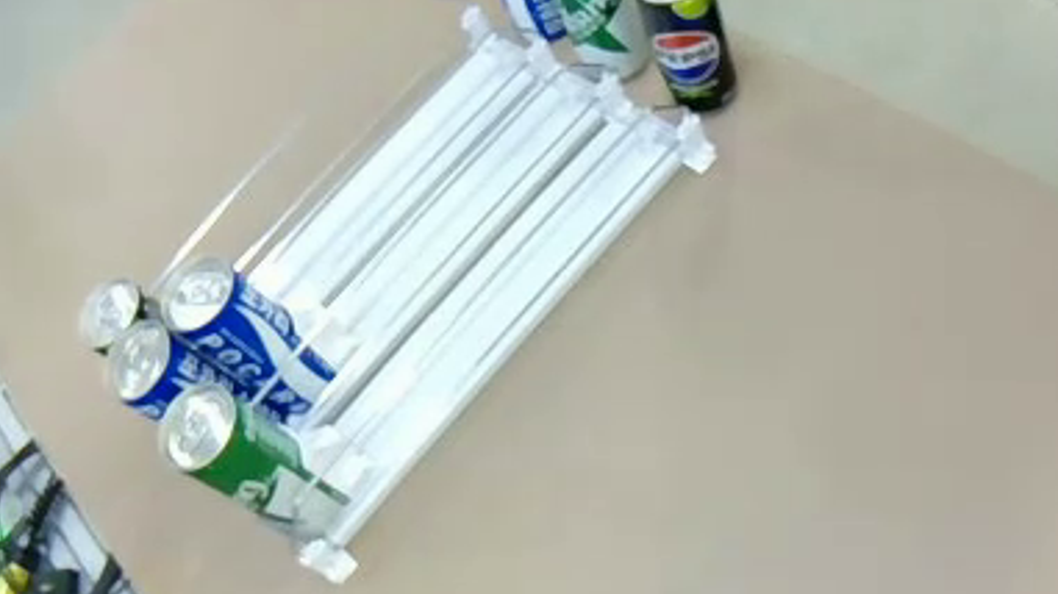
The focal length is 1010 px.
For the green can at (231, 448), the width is 2 inches.
